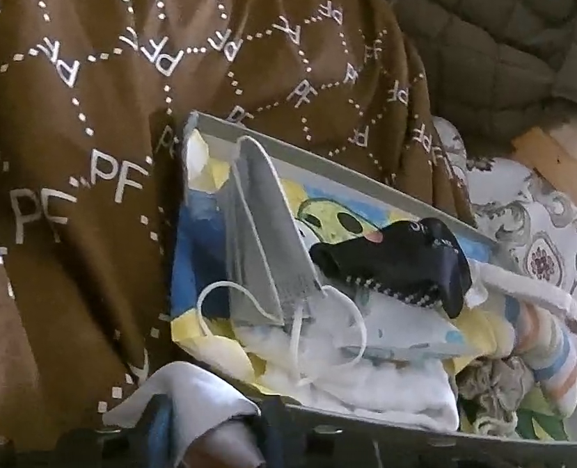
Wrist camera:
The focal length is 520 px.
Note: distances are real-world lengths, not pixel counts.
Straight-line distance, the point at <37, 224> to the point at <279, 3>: 350 millimetres.
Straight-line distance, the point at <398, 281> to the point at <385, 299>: 12 millimetres.
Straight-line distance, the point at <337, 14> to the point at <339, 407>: 422 millimetres.
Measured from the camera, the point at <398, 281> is 271 millimetres away.
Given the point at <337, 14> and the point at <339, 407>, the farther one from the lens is the point at <337, 14>.
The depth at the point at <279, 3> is 457 millimetres.
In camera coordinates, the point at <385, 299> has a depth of 273 millimetres.
